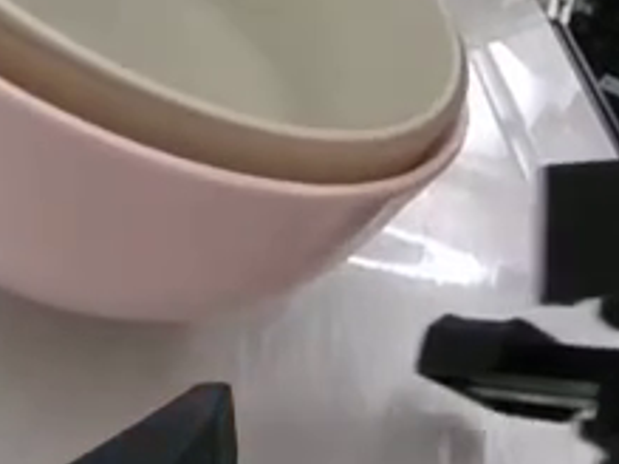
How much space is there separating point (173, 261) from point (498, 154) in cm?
32.1

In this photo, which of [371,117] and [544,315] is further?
[544,315]

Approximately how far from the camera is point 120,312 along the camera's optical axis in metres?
0.221

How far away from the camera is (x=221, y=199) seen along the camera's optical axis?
0.608ft

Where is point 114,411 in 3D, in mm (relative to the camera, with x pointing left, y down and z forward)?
(52, 48, 247)

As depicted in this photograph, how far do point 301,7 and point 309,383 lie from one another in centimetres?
12.1

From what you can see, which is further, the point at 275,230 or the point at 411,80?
the point at 411,80

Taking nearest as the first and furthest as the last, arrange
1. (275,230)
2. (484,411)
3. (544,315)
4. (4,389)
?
1. (275,230)
2. (4,389)
3. (484,411)
4. (544,315)

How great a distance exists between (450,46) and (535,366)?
0.301 feet

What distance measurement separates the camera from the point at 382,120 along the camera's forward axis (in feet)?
0.848

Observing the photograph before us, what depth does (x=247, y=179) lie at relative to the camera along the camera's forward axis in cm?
18.5

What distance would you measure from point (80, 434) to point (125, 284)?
0.169 feet

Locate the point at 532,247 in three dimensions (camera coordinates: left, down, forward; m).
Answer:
(-0.109, 0.008, 0.440)

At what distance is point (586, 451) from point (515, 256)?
0.112 metres

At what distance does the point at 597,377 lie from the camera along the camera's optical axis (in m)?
0.224

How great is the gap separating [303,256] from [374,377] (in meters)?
0.112

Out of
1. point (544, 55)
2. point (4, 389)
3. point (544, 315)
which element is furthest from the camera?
point (544, 55)

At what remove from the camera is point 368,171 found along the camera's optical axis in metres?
0.209

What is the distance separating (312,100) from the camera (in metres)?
0.288

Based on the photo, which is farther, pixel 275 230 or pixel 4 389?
pixel 4 389

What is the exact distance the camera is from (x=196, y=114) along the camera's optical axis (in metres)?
0.180

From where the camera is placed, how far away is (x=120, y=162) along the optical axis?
0.582 feet

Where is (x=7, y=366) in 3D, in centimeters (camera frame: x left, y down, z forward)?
(7.8, 3.5, 24.1)
